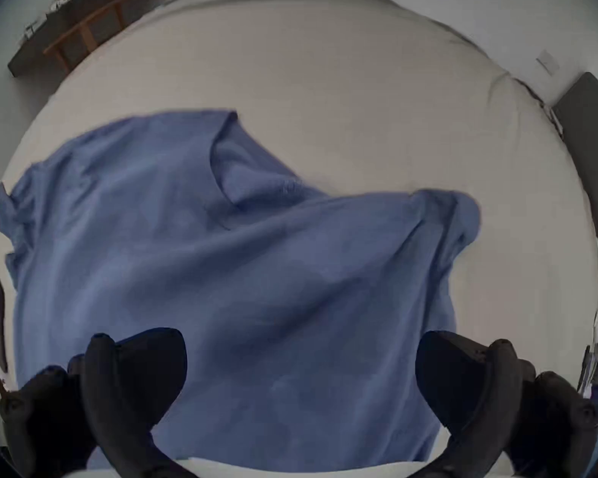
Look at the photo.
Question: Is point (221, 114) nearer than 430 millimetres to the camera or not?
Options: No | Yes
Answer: Yes

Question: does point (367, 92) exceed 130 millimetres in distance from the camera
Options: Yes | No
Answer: Yes

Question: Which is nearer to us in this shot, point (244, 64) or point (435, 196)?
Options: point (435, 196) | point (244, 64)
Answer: point (435, 196)

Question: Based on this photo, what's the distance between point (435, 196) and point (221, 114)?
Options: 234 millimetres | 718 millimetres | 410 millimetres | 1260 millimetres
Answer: 234 millimetres

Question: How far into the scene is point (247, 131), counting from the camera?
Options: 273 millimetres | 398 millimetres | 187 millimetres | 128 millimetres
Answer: 187 millimetres

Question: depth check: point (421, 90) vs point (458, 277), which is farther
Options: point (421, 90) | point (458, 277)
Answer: point (421, 90)

